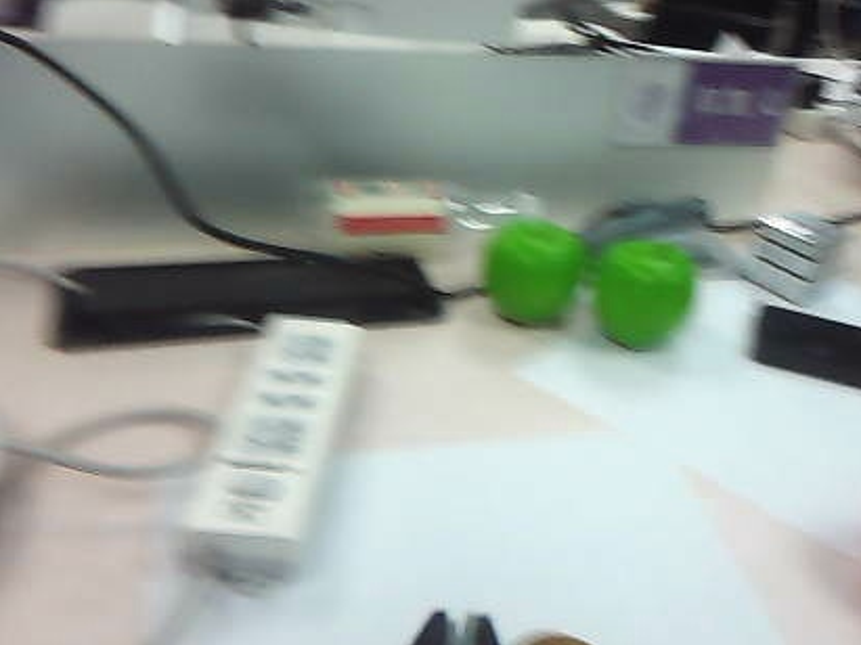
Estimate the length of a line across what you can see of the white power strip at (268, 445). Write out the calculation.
True span: about 6.0 cm
Edge pixels: (221, 430), (326, 465)
Apparent span = sqrt((326 - 221)^2 + (465 - 430)^2) = 111 px
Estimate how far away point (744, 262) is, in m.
0.860
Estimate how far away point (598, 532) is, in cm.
53.0
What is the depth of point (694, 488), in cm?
57.6
